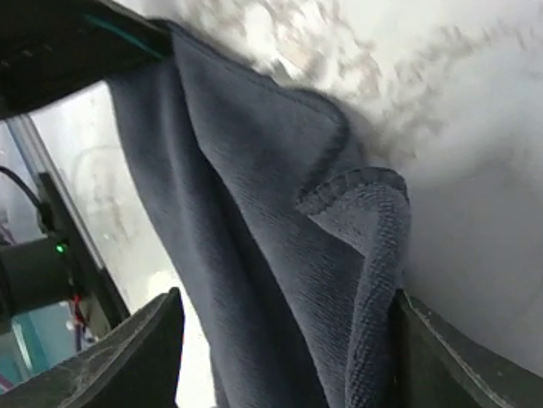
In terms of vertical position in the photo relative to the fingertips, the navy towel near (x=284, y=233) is further up.
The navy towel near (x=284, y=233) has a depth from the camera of 20.1cm.
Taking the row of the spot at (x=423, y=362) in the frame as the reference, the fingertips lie above it.
